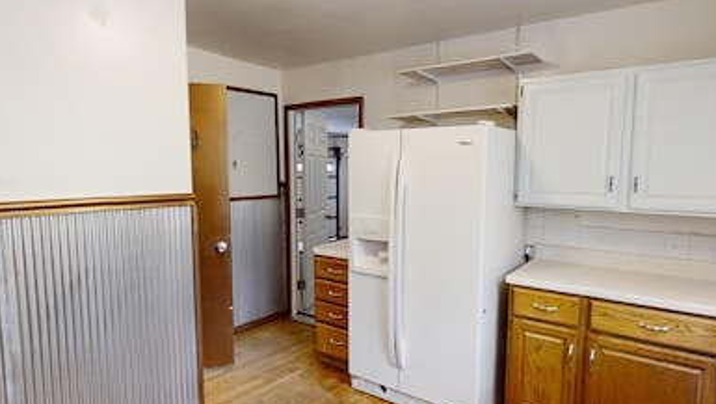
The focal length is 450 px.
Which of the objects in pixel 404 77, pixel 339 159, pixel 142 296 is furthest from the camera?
pixel 339 159

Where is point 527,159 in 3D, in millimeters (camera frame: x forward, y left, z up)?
(2616, -975, 243)

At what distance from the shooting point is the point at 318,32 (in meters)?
3.07

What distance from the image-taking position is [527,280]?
2378 mm

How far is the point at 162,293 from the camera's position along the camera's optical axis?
226cm

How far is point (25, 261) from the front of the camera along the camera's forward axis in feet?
5.80

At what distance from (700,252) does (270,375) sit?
2716 millimetres

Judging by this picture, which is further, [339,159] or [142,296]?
[339,159]

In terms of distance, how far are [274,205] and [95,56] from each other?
92.0 inches

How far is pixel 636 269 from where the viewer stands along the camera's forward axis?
258 centimetres

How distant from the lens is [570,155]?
2.49 metres

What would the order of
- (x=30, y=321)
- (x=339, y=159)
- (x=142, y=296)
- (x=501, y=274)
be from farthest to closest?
(x=339, y=159), (x=501, y=274), (x=142, y=296), (x=30, y=321)

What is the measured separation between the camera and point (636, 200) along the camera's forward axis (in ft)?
7.63

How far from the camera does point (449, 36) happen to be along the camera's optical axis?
3.18m

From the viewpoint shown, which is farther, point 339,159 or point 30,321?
point 339,159

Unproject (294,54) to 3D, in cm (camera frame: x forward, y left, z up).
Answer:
(366, 52, 119)

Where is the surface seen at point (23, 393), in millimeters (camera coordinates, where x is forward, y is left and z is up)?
(1767, 1351, -774)

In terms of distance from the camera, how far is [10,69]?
5.66 feet

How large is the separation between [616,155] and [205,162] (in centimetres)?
249

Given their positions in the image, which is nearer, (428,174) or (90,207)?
(90,207)

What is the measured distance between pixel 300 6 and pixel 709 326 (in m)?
2.55

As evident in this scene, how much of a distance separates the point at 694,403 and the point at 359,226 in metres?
1.86

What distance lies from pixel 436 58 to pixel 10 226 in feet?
9.02
